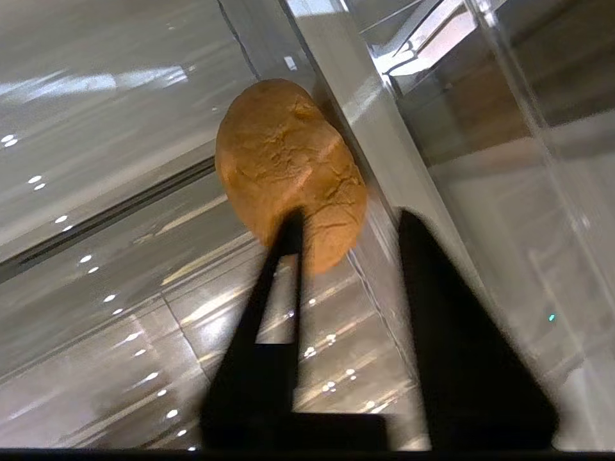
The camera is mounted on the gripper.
Camera-to-point at (x=278, y=125) range? 155 millimetres
Camera-to-ball near (x=289, y=170) range? 152 millimetres
Camera-to-point at (x=257, y=111) range? 158 millimetres
Camera-to-point at (x=435, y=214) range? 171 millimetres
Camera-to-point at (x=360, y=46) range? 163 millimetres
Camera-to-point at (x=22, y=122) range? 210 millimetres
